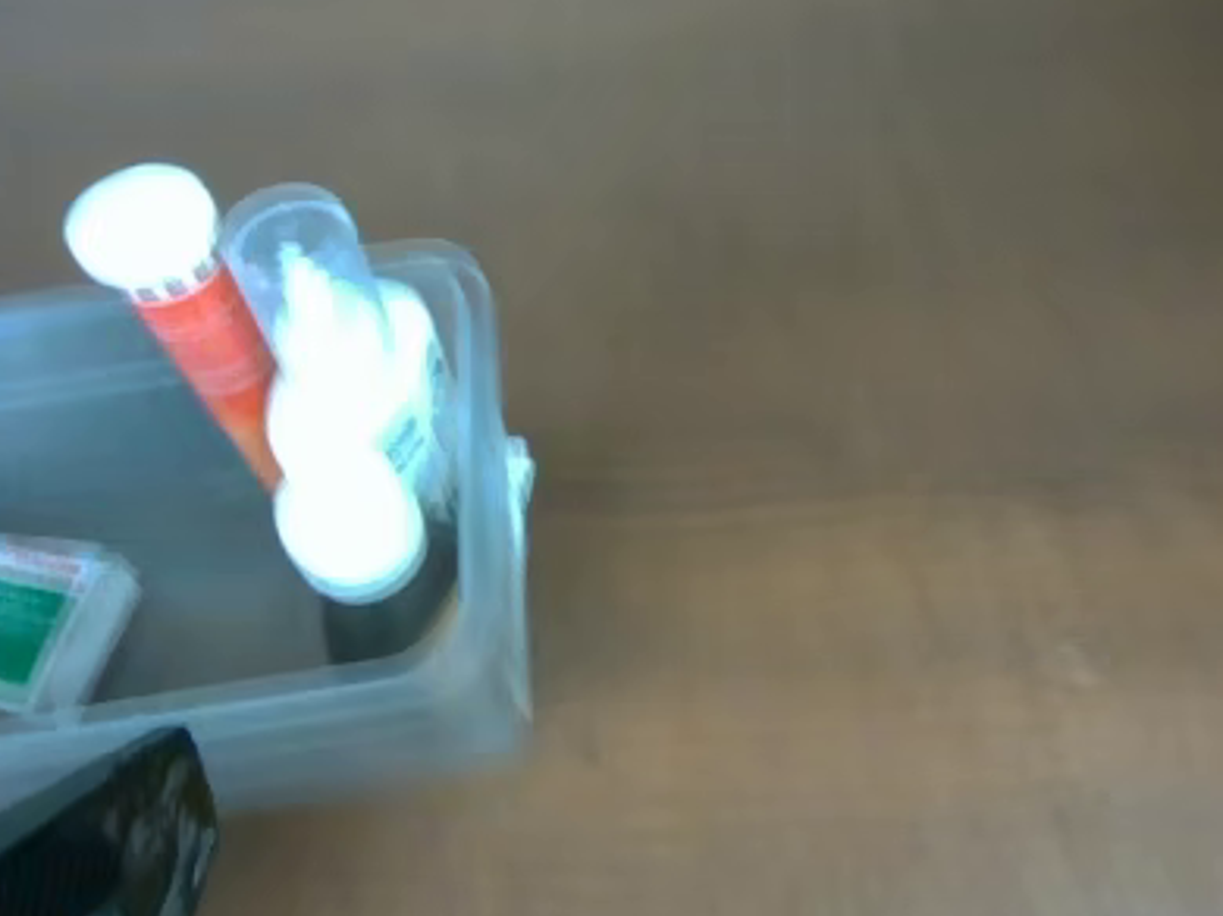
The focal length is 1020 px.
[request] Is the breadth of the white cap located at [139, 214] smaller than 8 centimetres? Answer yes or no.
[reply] yes
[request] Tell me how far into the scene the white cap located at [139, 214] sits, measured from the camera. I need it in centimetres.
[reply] 25.2 centimetres
